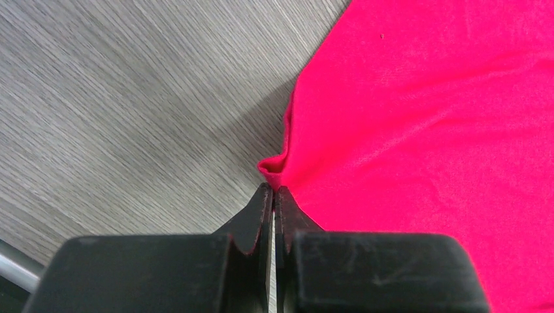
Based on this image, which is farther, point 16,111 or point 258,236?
point 16,111

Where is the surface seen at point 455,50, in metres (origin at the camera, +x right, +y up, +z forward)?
(0.165, 0.100, 0.259)

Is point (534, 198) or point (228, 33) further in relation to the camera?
point (534, 198)

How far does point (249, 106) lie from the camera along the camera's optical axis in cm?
20.6

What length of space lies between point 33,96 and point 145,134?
0.063 m

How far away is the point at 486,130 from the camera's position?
290 mm

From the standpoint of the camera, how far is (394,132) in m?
0.245

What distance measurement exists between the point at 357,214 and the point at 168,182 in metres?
0.162

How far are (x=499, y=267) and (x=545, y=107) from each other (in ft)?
0.639

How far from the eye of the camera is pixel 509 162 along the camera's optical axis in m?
0.316

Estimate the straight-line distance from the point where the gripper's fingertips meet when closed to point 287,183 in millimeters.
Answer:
71

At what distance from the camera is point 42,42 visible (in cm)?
16.0

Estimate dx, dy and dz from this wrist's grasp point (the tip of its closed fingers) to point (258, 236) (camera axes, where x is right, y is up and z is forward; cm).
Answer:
(-0.3, -0.5, -6.9)

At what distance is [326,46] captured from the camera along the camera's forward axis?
0.219 metres

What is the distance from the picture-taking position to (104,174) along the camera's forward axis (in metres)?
0.180

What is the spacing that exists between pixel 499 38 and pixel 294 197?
25.7 cm

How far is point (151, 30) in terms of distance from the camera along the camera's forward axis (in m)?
0.178

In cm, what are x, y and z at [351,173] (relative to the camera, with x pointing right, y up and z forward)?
(6.3, -1.3, 23.8)

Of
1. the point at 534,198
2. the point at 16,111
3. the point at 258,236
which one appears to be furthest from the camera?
the point at 534,198

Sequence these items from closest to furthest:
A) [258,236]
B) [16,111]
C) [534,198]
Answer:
[258,236] → [16,111] → [534,198]

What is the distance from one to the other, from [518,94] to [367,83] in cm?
19.3

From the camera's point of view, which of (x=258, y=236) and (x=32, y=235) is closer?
(x=258, y=236)

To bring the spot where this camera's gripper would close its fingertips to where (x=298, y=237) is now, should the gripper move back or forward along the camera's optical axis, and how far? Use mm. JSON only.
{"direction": "back", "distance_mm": 112}

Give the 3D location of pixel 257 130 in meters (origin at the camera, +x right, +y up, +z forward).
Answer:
(-0.014, 0.021, 0.211)

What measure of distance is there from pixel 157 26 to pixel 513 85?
34.3 cm

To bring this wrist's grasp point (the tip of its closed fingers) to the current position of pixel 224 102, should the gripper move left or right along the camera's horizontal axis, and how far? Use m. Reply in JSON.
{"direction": "left", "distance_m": 0.035}

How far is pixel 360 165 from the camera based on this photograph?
239mm
